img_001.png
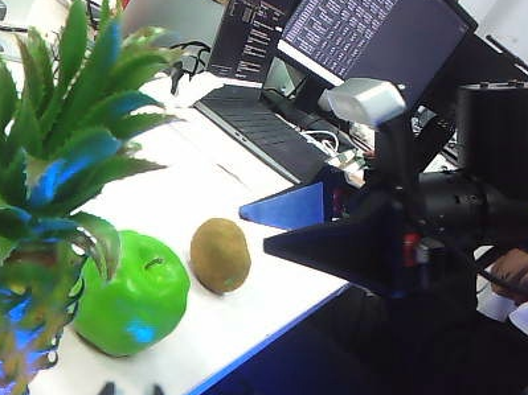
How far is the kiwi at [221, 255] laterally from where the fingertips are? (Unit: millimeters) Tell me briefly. Probably 33 mm right.
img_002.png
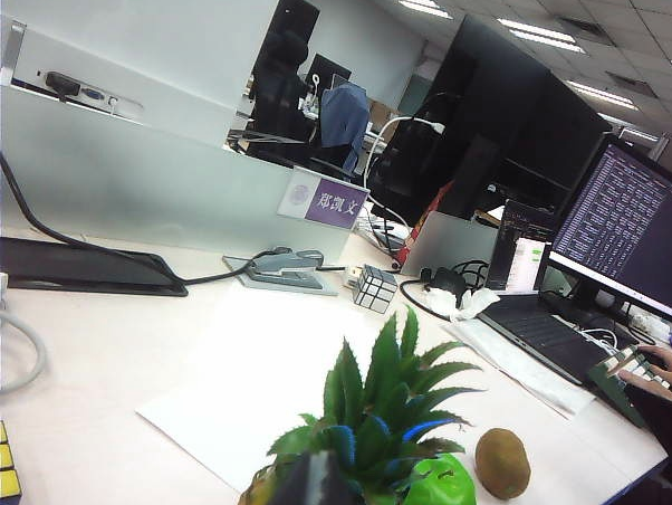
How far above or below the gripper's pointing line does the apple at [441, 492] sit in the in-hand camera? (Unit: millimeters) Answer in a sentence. Go 279 mm down.
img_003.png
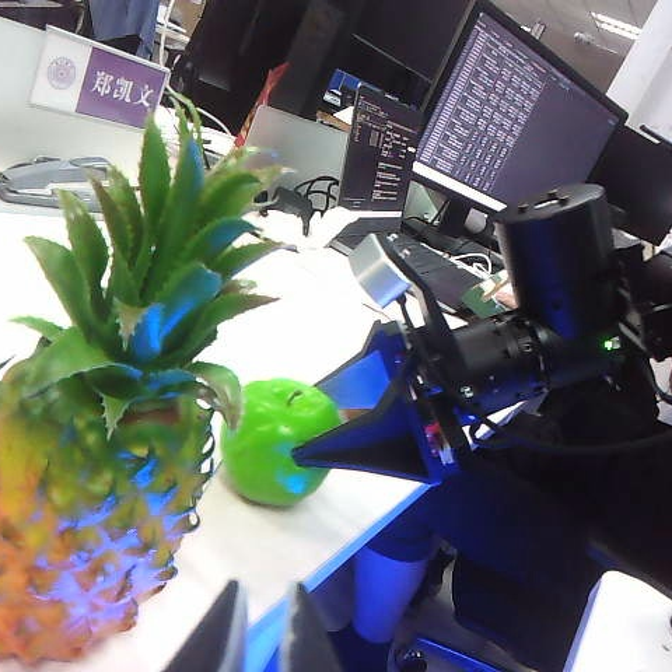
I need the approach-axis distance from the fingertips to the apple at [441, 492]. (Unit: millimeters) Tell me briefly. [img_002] Approx. 199 mm.
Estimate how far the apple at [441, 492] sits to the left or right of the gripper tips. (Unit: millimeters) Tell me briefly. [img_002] Just about 66 mm right.
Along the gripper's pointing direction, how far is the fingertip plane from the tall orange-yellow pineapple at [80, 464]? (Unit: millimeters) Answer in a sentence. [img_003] I'd say 99 mm.
